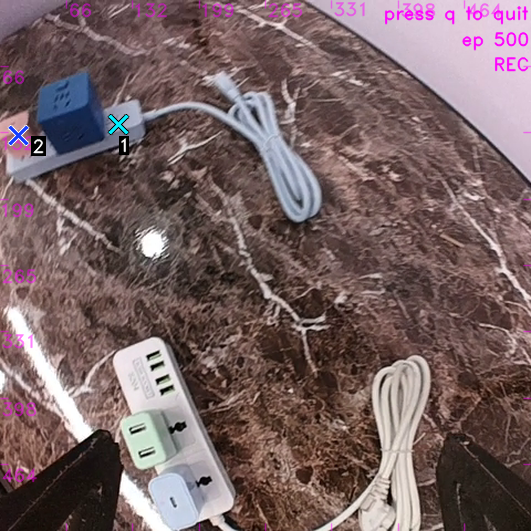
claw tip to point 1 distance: 39.9 centimetres
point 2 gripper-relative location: 28.4 centimetres to the left, 7.4 centimetres up and 29.2 centimetres forward
